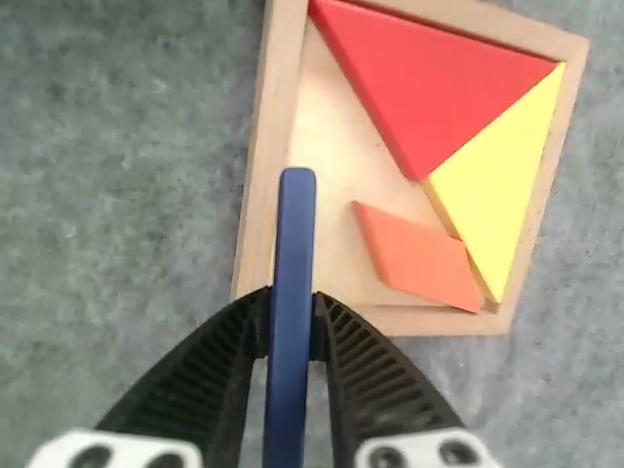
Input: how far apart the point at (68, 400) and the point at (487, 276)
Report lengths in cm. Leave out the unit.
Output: 16.1
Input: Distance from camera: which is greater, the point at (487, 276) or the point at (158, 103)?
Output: point at (487, 276)
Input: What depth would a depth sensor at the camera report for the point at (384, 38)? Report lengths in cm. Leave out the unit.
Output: 14.3
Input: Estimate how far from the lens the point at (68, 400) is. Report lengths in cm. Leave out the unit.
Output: 14.8
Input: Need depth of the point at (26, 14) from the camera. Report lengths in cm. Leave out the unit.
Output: 11.8
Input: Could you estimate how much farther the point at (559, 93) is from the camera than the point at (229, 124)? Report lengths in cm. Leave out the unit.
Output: 2.6
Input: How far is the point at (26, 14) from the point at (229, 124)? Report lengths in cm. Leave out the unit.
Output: 6.1
